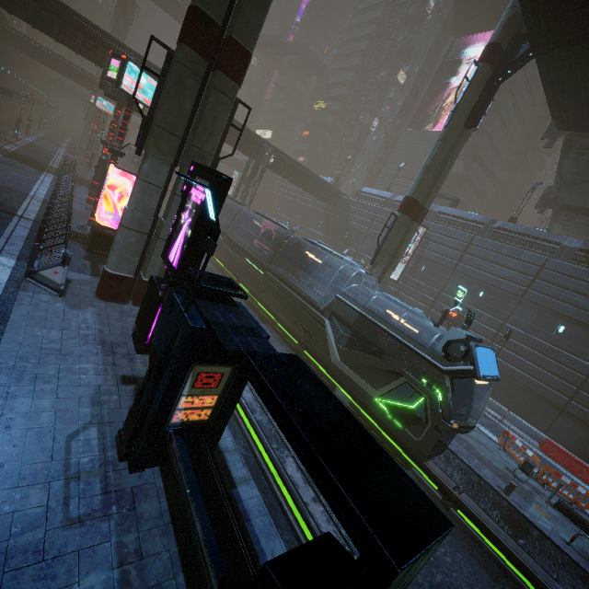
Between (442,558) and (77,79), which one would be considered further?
(77,79)

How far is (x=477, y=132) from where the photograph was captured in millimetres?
43781

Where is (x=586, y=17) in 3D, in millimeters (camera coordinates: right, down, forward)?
(13852, -13110, 13961)

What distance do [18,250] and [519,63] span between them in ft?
85.7

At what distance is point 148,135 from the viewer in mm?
9930

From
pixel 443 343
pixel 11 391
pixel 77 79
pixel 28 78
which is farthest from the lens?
pixel 28 78

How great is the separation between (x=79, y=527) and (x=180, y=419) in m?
2.10

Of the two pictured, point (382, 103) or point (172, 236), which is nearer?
point (172, 236)

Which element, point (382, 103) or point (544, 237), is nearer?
point (544, 237)

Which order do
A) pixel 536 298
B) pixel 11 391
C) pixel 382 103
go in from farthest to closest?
pixel 382 103 > pixel 536 298 > pixel 11 391

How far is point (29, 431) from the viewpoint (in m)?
5.70

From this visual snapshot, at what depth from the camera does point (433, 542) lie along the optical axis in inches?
103

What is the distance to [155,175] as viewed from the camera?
33.8 feet

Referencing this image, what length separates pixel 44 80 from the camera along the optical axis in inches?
3113

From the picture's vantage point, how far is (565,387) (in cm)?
2108

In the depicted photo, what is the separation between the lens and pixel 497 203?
171ft

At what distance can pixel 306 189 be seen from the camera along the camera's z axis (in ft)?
127

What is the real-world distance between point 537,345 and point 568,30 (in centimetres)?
1951

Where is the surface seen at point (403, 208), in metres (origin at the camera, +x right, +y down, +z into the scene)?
(6.80, -5.37, 18.38)

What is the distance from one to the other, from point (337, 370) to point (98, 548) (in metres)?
11.8

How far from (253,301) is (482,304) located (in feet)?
66.2

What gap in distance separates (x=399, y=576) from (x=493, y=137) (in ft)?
186

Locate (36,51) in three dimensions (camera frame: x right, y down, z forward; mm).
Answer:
(-35693, -33657, 40719)
